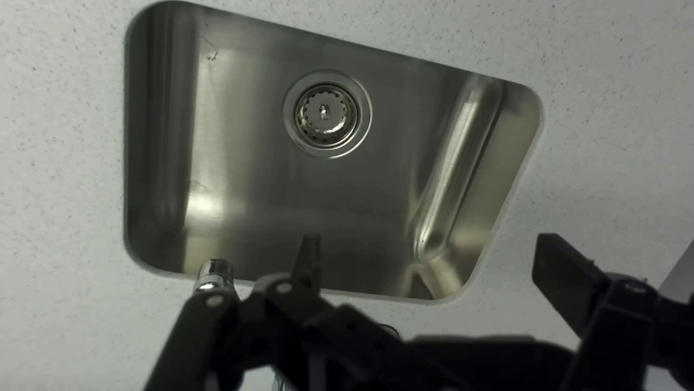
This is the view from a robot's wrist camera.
Find the distance between the point at (129, 169) and the camera. No need to be exact.
Answer:
Around 0.37 metres
nearer the camera? the point at (222, 302) or the point at (448, 52)
Answer:
The point at (222, 302)
Is it the point at (436, 125) or the point at (148, 43) that's farther from the camera?
Answer:
The point at (436, 125)
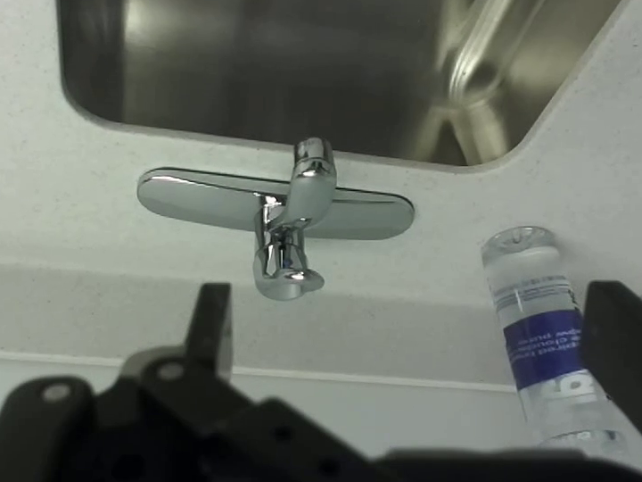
Find the distance between the point at (213, 31) and the camera. No need to be exact.
Answer:
Around 0.61 metres
nearer the camera? the point at (390, 301) or the point at (40, 452)
Answer:
The point at (40, 452)
Is it the point at (575, 75) or the point at (416, 336) that's farther from the camera?
Answer:
The point at (416, 336)
